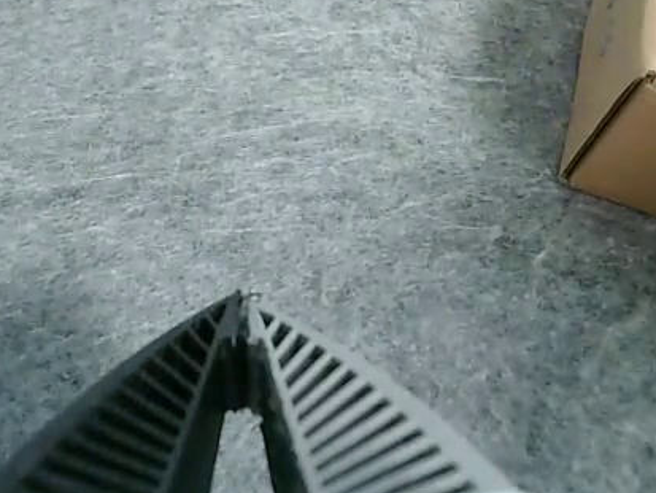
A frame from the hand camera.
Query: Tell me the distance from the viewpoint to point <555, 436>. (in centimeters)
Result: Approximately 18.8 cm.
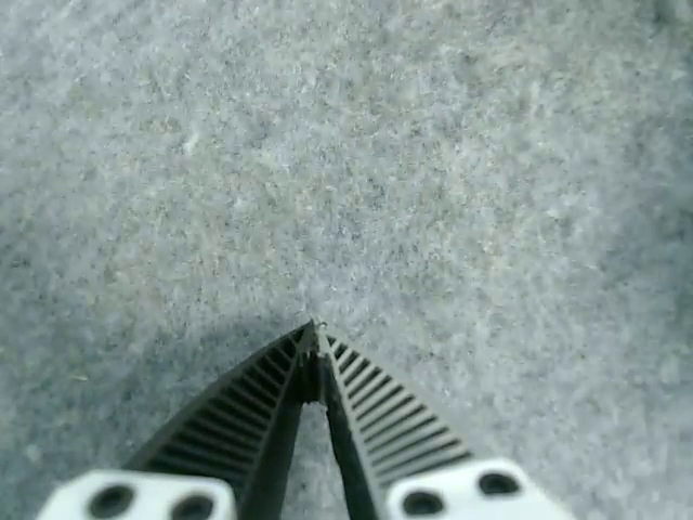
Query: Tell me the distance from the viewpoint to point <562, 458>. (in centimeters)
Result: Approximately 12.6 cm.
